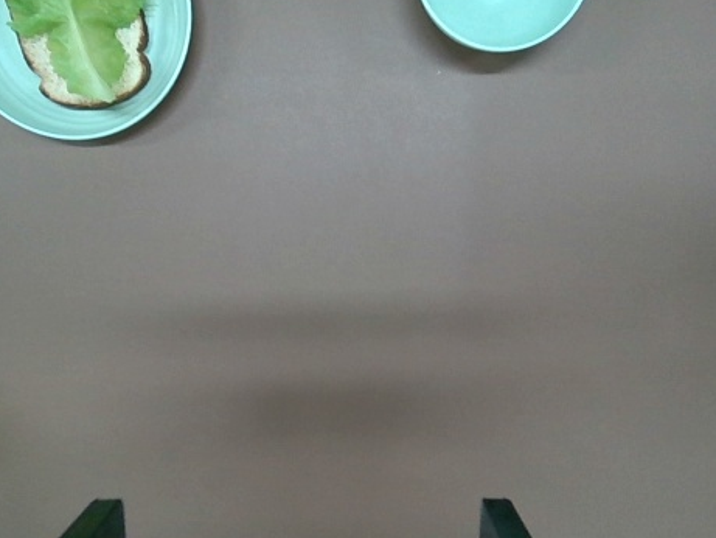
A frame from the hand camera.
<question>Tell me the distance from the camera to the point at (x=460, y=453).
A. 56 cm B. 31 cm</question>
<answer>A.</answer>
<question>Estimate how far the point at (x=314, y=461) lies from the point at (x=399, y=92) in the physical scene.
A. 24 cm B. 48 cm C. 34 cm D. 67 cm</question>
<answer>C.</answer>
<question>Estimate how far from the lens the point at (x=399, y=92) is.
A. 110 cm B. 52 cm</question>
<answer>B.</answer>
